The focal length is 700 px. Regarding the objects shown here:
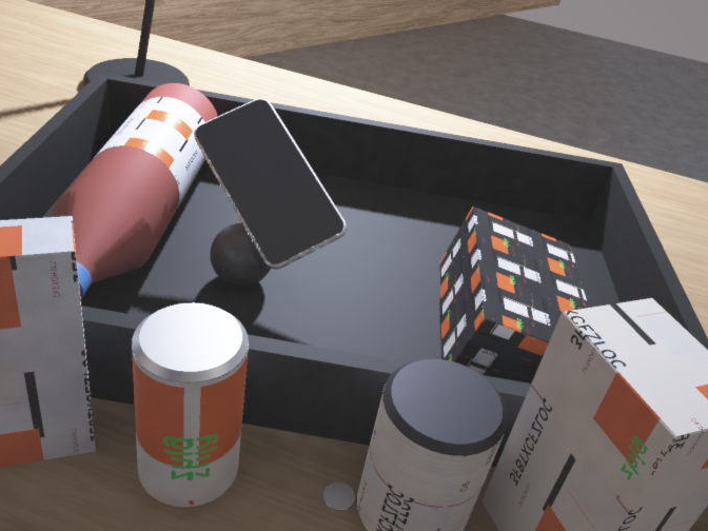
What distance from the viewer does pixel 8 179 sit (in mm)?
596

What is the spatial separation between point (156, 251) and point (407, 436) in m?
0.361

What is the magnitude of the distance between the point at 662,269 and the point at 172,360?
45.0 centimetres

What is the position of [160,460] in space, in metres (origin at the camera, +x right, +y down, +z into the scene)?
(-0.117, 0.118, 0.422)

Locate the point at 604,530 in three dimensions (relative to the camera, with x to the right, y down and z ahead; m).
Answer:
(0.133, 0.141, 0.375)

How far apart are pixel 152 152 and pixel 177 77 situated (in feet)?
1.159

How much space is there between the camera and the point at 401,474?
40.4 cm

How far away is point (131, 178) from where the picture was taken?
595mm

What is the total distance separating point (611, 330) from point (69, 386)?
1.054 feet

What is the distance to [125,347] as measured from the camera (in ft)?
1.568

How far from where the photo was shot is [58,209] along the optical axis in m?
0.574

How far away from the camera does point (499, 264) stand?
0.574 m

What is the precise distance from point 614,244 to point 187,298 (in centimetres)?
44.4

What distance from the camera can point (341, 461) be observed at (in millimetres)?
499

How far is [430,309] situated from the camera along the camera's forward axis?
650 mm

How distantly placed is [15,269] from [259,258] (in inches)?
10.05

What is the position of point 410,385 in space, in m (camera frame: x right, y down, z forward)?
(0.033, 0.071, 0.415)

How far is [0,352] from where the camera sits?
398mm
